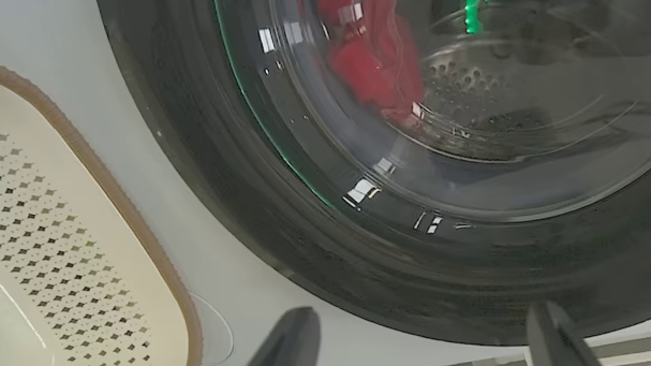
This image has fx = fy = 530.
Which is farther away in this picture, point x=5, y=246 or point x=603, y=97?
point x=5, y=246
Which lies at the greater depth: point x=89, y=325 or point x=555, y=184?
point x=89, y=325
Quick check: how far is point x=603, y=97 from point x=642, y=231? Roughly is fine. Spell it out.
eleven centimetres
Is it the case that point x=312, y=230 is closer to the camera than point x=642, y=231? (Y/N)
N
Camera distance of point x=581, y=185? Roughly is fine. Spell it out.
thirty-eight centimetres
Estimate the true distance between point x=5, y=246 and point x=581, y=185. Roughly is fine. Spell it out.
fifty centimetres
